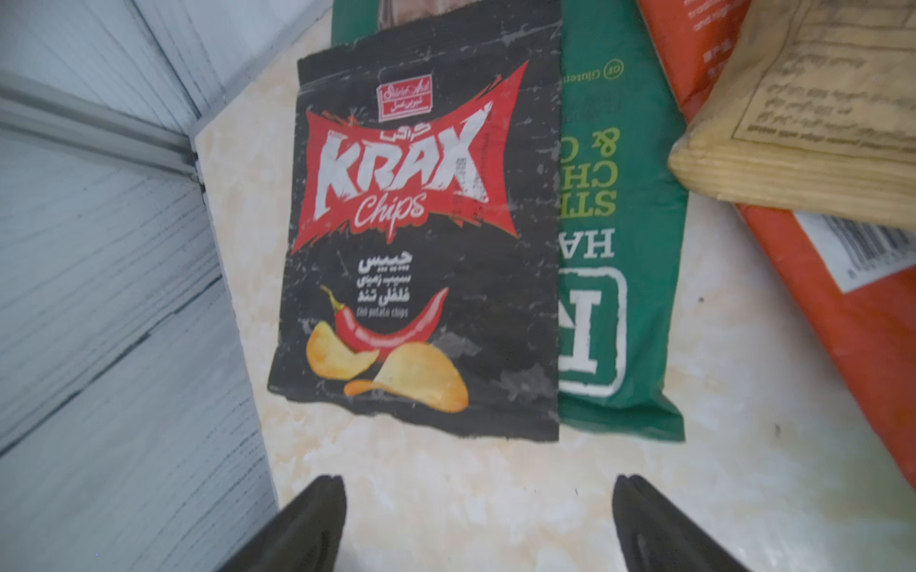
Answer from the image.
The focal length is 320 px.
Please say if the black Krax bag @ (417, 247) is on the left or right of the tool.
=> That's left.
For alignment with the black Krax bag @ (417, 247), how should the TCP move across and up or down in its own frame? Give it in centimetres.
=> To line the gripper up with the black Krax bag @ (417, 247) in its own frame, it should move 2.4 centimetres to the left and 3.9 centimetres up.
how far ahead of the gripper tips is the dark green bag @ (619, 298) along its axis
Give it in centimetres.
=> Still 5.8 centimetres.
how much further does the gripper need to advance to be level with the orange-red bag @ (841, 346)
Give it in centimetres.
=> 2.2 centimetres more.
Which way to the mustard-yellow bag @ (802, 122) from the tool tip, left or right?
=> I'd say right.
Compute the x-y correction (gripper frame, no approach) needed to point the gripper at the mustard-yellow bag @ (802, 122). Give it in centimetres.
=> It's 9.7 centimetres to the right and 9.0 centimetres up in the gripper's frame.
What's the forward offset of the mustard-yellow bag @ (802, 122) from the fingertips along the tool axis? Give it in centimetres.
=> 4.3 centimetres more.
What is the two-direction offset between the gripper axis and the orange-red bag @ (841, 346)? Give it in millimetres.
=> The alignment correction needed for the orange-red bag @ (841, 346) in the gripper's frame is 118 millimetres to the right and 31 millimetres up.
